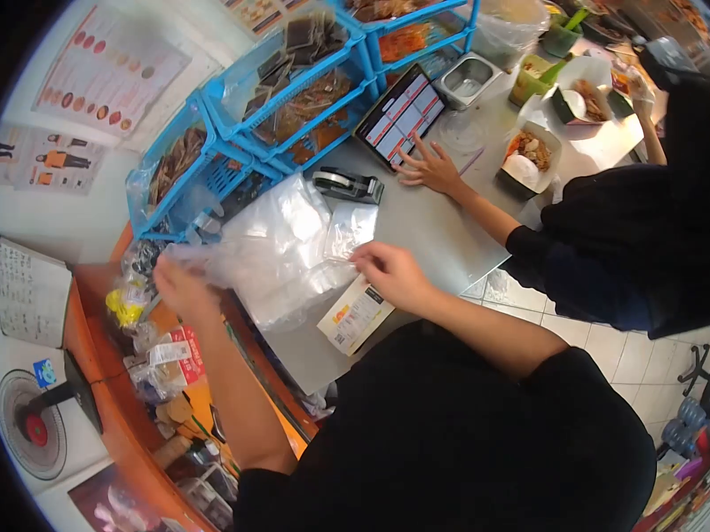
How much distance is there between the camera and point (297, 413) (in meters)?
0.795

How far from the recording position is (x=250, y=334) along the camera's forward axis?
33.25 inches

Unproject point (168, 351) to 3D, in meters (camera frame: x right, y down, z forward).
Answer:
(-0.603, 0.258, 0.688)

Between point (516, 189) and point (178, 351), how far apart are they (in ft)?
3.589

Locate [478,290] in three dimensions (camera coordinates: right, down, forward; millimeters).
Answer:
(687, 133, 1408)

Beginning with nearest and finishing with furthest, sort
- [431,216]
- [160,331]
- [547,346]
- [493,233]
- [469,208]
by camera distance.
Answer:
[547,346], [493,233], [469,208], [431,216], [160,331]

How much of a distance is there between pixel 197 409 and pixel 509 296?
168.0cm

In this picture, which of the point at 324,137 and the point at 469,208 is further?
the point at 324,137

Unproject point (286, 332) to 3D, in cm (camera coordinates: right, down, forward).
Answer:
(-19.3, 18.3, 73.1)

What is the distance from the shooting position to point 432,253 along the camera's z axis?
25.38 inches

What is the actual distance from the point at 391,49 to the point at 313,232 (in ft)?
1.646

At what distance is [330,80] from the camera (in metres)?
0.525

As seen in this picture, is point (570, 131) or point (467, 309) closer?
point (467, 309)

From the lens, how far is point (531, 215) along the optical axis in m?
0.579

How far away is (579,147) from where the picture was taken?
1.736 feet

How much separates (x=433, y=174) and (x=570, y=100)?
500 millimetres

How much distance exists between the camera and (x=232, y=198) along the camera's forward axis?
731 millimetres

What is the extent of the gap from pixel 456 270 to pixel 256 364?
65.8cm

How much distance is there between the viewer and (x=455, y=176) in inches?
23.11

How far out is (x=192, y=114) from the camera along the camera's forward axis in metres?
0.469

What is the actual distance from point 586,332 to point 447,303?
5.164 feet

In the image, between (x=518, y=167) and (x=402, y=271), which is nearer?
(x=402, y=271)

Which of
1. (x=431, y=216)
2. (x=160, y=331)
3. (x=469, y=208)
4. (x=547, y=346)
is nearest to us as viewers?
(x=547, y=346)
